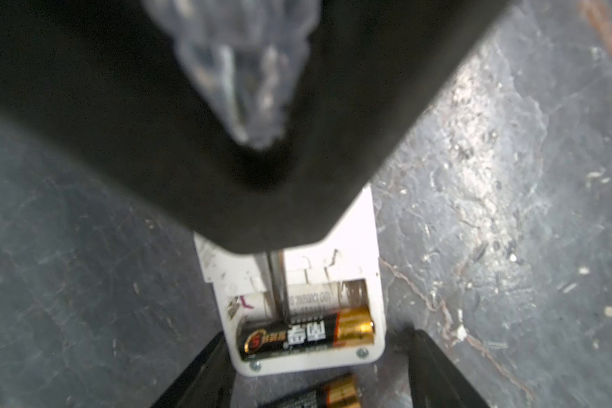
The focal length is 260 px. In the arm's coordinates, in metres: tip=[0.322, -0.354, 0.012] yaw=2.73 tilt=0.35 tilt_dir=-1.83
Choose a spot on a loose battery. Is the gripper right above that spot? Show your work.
Loose battery: pixel (304, 407)
Where the gripper would land: (319, 347)
Offset right in the image ~ -0.006 m
Offset up in the image ~ -0.021 m
Image right, in the arm's axes = (cos(yaw), sin(yaw)) = (cos(2.73), sin(2.73)) = (-0.916, 0.400)
Image up, in the arm's axes = (-sin(yaw), cos(yaw)) = (-0.400, -0.916)
Move = offset right * image right + offset up * image up = -0.006 * (-0.916, 0.400) + (-0.021) * (-0.400, -0.916) = (0.014, 0.017) m
Goal = tip + move = (0.322, -0.354) + (0.014, 0.017) = (0.336, -0.337) m
Length of the move = sqrt(0.014**2 + 0.017**2) = 0.022 m
Lined up (within 0.02 m)? 0.022 >= 0.02, so no
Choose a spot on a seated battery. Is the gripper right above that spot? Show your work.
Seated battery: pixel (267, 341)
Where the gripper would land: (319, 347)
Offset right in the image ~ -0.018 m
Offset up in the image ~ 0.005 m
Image right, in the arm's axes = (cos(yaw), sin(yaw)) = (cos(2.73), sin(2.73)) = (-0.916, 0.400)
Image up, in the arm's axes = (-sin(yaw), cos(yaw)) = (-0.400, -0.916)
Move = offset right * image right + offset up * image up = -0.018 * (-0.916, 0.400) + 0.005 * (-0.400, -0.916) = (0.014, -0.012) m
Goal = tip + move = (0.322, -0.354) + (0.014, -0.012) = (0.336, -0.366) m
Length of the move = sqrt(0.014**2 + (-0.012)**2) = 0.018 m
Lined up (within 0.02 m)? 0.018 < 0.02, so yes
